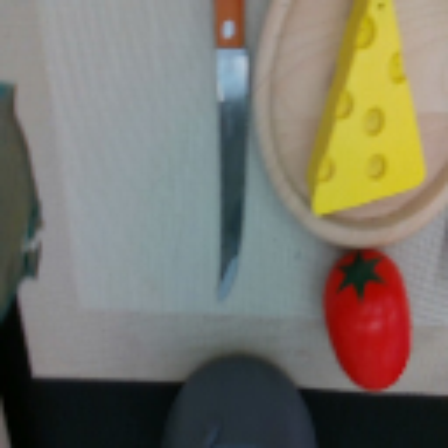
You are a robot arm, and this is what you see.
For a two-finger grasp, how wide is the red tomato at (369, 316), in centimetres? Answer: 5
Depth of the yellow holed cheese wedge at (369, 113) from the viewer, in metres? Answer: 0.22
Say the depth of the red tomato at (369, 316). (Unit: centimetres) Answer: 25
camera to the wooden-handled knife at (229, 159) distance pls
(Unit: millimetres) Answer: 253
